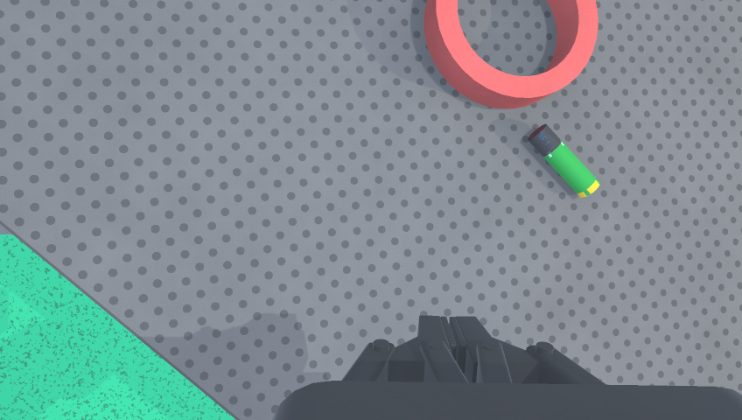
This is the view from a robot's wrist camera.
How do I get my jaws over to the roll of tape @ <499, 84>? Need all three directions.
0.051 meters to the right, 0.078 meters up and 0.145 meters forward
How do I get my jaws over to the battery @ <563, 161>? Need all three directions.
0.094 meters to the right, 0.033 meters up and 0.150 meters forward
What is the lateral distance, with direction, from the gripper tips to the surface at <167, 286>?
0.132 meters to the left
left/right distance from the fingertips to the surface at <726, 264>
0.215 meters to the right
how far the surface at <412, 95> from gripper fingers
0.176 meters
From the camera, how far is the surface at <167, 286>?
0.268 meters
